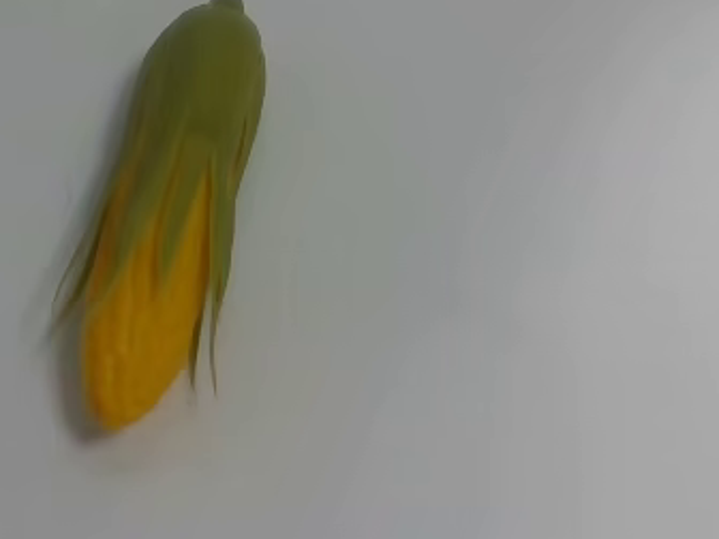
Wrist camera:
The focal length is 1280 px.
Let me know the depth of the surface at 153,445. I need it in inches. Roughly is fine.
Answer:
17 in
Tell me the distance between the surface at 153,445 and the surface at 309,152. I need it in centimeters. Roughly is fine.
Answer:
14 cm
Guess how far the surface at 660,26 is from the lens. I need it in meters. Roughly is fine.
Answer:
0.57 m
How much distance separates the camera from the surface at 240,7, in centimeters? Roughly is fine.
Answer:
52 cm
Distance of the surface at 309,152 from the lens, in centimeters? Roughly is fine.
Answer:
51 cm
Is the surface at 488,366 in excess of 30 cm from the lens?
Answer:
yes
